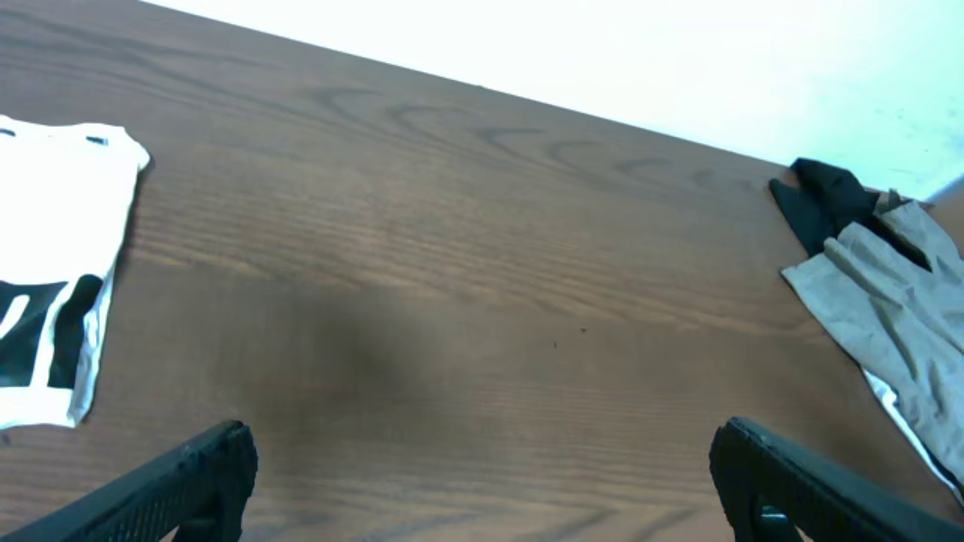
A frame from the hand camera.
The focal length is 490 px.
Query: How far laterally do the gripper fingers have to travel to be aligned with the cloth at x=71, y=166? Tell me briefly.
Result: Just about 31.5 centimeters left.
Query: how far forward must the claw go to be level with the cloth at x=71, y=166
Tell me briefly.
Result: 29.4 centimeters along the approach axis.
